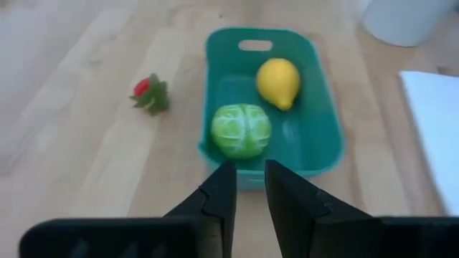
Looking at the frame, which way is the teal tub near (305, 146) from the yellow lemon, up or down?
down
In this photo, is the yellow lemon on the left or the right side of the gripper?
right
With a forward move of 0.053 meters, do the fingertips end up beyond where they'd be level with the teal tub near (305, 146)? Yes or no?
no
